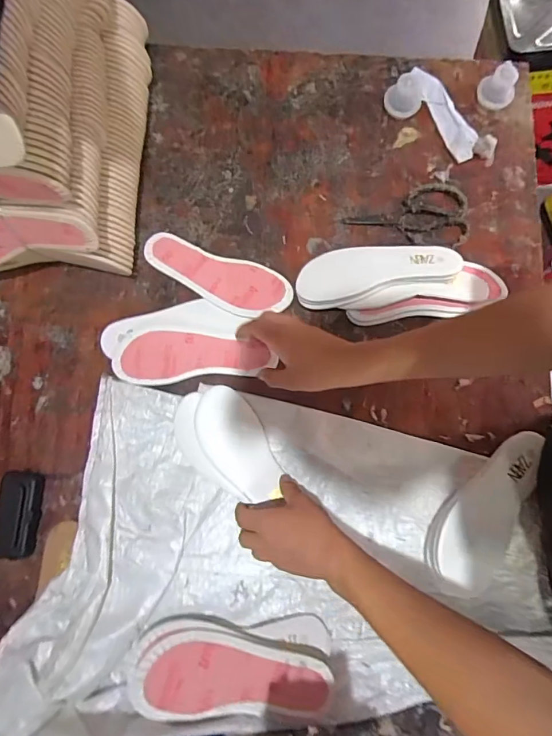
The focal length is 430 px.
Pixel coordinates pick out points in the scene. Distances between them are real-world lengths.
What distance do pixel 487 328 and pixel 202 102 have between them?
21.81 inches

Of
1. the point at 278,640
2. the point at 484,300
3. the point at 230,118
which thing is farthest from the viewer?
the point at 230,118

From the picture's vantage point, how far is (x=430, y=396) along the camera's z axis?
0.59 m

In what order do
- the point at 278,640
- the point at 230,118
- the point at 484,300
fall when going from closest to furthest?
1. the point at 278,640
2. the point at 484,300
3. the point at 230,118

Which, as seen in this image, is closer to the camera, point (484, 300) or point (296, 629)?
point (296, 629)

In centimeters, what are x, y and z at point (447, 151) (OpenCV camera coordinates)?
(26.3, -33.2, 66.2)

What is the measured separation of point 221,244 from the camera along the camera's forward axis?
62.8 cm

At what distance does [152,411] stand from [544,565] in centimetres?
54.2

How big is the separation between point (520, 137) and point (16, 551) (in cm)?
93.5

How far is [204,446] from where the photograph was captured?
22.67 inches

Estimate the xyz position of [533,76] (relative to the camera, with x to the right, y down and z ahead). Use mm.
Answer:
(483, -547, 811)

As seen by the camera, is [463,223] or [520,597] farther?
[463,223]

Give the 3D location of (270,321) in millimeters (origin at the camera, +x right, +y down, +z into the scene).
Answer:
(-6, -54, 507)

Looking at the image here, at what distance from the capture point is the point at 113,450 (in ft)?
1.84

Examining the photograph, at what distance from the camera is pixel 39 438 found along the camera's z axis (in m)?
0.58

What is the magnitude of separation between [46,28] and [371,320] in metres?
0.49

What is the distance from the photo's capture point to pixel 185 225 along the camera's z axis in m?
0.63

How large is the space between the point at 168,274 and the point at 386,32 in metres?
1.80

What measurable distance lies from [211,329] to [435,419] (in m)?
0.33

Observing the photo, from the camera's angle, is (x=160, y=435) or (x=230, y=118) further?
(x=230, y=118)

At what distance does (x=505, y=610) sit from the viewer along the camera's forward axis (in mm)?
548

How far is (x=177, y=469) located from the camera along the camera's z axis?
0.57 metres

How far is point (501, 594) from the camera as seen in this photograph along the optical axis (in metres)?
0.55
